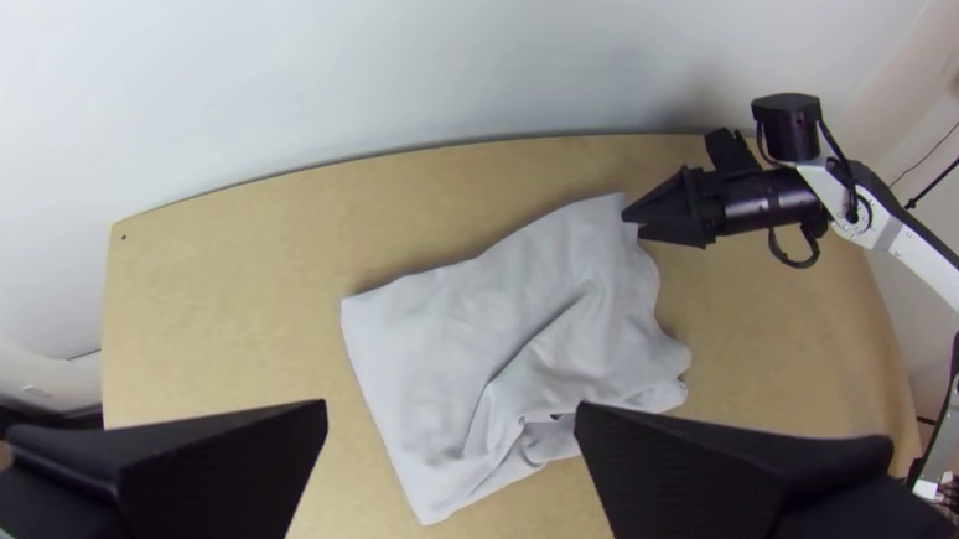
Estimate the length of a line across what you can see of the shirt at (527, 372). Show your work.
True size ≈ 19.7 cm
Edges: (478, 255), (563, 458)
Size in the image = √((563 - 478)² + (458 - 255)²) = 220 px
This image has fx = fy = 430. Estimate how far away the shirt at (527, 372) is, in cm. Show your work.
Depth = focal length · true size / size in the image = 430 · 19.7 / 220 = 38.5 cm
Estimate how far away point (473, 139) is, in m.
0.52
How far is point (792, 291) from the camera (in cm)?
47.7
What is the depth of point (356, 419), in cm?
35.7
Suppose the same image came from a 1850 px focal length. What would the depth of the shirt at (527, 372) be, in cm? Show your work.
Depth = focal length · true size / size in the image = 1850 · 19.7 / 220 = 165.7 cm
